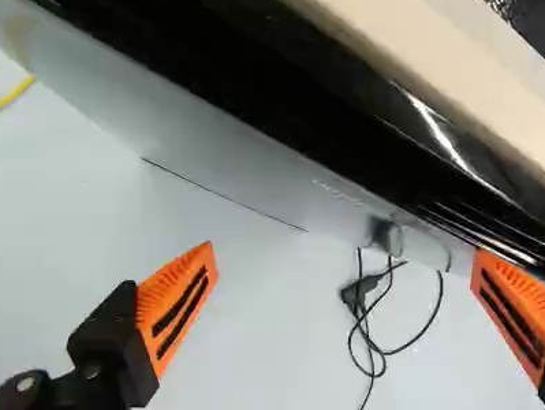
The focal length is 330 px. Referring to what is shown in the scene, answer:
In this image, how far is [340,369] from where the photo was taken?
38.71 inches

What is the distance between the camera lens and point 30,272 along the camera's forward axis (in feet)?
2.66

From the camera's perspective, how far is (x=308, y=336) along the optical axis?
0.96m

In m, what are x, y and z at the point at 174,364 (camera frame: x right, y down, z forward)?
(-0.227, 0.379, 0.881)

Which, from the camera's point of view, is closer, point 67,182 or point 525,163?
point 525,163

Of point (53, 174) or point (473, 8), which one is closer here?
point (473, 8)

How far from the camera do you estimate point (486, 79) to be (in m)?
0.12

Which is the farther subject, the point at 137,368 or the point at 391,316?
the point at 391,316

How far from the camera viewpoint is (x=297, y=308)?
0.95 meters

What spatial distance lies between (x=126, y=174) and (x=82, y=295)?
0.28 meters

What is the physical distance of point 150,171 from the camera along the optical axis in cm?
85.3

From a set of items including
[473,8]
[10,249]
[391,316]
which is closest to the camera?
[473,8]

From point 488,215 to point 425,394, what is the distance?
1178 mm

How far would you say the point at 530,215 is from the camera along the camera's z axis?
0.450 ft

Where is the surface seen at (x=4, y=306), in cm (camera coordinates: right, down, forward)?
(-53.7, 20.4, 80.3)

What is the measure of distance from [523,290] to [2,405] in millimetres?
185

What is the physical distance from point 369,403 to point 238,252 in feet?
2.07

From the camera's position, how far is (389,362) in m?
1.02

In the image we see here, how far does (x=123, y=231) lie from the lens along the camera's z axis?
84.3 centimetres

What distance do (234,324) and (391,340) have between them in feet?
1.64

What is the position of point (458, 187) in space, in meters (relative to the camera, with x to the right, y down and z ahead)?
(0.082, -0.007, 0.132)

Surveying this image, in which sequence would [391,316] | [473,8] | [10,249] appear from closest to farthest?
[473,8], [10,249], [391,316]

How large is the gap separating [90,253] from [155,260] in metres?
0.13
